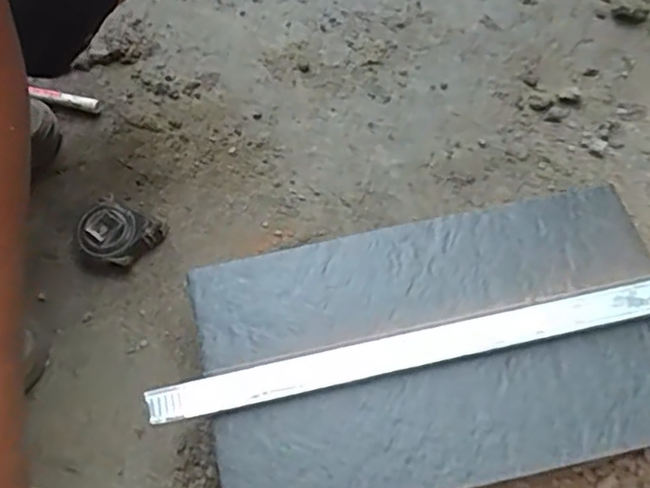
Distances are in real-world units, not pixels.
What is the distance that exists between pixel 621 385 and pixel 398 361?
0.590 feet

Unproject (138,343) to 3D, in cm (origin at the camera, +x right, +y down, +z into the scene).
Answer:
(-18.4, 9.7, 63.0)

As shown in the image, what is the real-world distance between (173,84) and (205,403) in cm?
41.8

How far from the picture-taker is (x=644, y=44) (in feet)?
2.711

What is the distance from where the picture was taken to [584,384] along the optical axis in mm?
557

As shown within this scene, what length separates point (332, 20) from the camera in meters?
0.822

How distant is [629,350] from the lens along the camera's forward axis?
57.2 centimetres

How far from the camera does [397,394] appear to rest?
542mm

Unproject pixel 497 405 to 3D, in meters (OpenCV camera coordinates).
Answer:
(0.134, 0.126, 0.544)

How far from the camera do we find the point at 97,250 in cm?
63.9

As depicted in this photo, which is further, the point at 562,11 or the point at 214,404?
the point at 562,11

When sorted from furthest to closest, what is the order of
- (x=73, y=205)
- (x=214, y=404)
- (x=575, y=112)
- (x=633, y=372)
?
(x=575, y=112), (x=73, y=205), (x=633, y=372), (x=214, y=404)

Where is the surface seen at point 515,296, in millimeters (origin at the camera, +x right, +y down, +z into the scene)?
(159, 43, 577)

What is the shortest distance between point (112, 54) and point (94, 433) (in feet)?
1.474

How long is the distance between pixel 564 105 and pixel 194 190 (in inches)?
17.40

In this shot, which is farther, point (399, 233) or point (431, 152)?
point (431, 152)

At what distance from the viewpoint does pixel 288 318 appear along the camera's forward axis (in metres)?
0.556

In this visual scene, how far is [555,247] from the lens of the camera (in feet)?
1.988

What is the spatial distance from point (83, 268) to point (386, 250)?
12.47 inches

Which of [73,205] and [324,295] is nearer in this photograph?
[324,295]

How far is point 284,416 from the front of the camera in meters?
0.530

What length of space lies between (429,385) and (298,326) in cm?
11.5

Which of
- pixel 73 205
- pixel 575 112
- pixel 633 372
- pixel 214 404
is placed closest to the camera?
pixel 214 404
